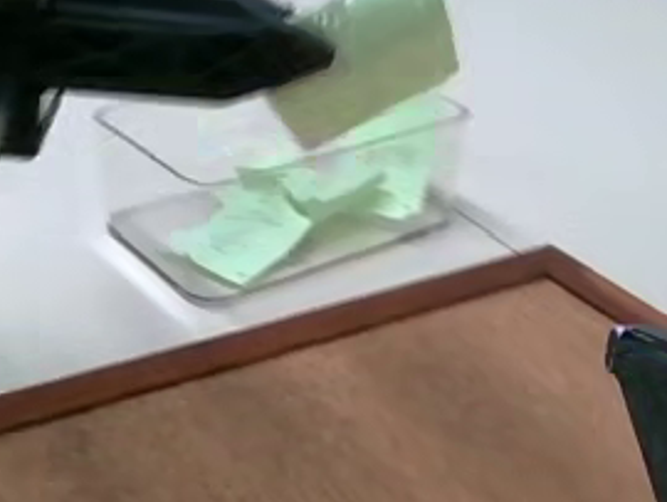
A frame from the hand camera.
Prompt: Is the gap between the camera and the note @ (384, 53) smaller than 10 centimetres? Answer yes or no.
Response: no

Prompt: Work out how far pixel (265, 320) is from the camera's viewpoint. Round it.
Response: 38 centimetres

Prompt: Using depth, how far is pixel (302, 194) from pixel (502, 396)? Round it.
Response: 14 centimetres

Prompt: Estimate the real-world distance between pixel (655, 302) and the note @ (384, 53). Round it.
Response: 19 centimetres

